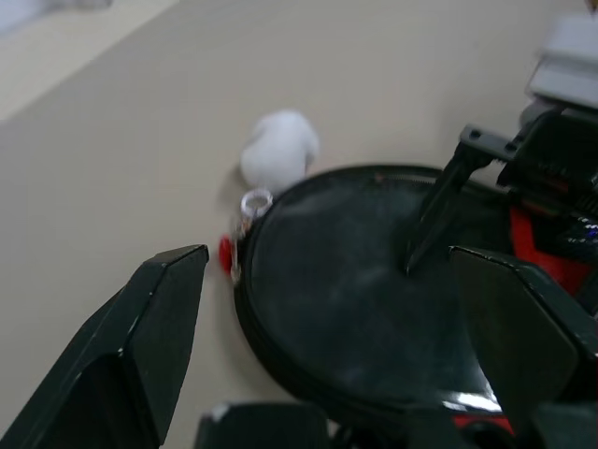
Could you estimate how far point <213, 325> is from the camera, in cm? Approximately 20.1 centimetres.
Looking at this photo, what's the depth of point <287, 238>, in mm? It's roughly 224 millimetres from the lens.
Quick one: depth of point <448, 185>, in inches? Point <448, 185> sits about 7.8 inches away.
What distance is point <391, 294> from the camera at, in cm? I'd estimate 19.8 centimetres.
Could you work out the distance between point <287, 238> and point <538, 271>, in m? ~0.159 metres
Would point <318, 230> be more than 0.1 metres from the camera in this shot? yes
